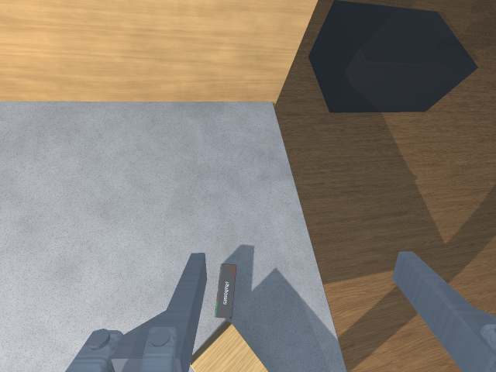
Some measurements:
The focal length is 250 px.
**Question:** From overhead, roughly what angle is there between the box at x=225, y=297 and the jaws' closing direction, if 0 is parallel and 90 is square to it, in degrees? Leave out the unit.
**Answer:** 85

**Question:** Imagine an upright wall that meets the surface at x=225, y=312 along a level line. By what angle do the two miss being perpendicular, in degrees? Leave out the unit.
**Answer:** 0

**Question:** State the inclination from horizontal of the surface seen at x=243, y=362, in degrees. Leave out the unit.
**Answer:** 0

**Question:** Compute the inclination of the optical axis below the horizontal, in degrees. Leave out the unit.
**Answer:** 62

